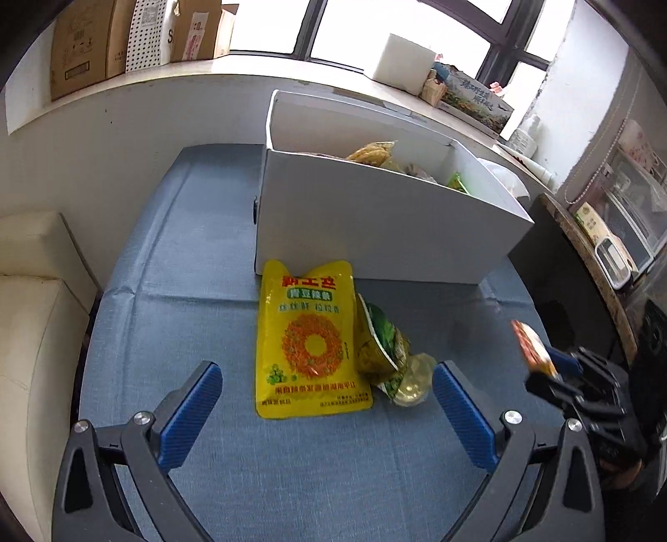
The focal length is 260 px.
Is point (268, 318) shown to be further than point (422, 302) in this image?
No

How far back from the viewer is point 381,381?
0.177m

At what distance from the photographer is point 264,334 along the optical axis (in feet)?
0.599

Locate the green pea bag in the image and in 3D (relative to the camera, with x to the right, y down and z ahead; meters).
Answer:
[382,346], at (0.037, 0.040, 0.172)

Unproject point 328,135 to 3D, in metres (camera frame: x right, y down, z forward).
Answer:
(0.000, -0.211, 0.308)

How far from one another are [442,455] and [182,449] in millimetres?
199

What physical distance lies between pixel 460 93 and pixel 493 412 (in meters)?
0.850

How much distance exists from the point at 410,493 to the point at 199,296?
23.5 centimetres

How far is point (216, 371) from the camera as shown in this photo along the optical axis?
0.102m

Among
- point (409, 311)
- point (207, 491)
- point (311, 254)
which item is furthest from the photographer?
point (409, 311)

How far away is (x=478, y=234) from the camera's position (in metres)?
0.222

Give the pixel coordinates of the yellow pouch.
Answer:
(311,338)

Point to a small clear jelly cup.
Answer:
(411, 382)

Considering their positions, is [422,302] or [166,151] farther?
[166,151]

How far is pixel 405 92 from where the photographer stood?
1.904 feet

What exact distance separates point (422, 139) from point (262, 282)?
0.321 m

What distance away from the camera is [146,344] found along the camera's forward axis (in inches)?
6.28

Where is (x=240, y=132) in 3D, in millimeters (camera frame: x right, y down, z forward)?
(-146, -259, 348)

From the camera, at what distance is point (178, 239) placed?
223 mm

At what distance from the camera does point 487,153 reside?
0.412 m
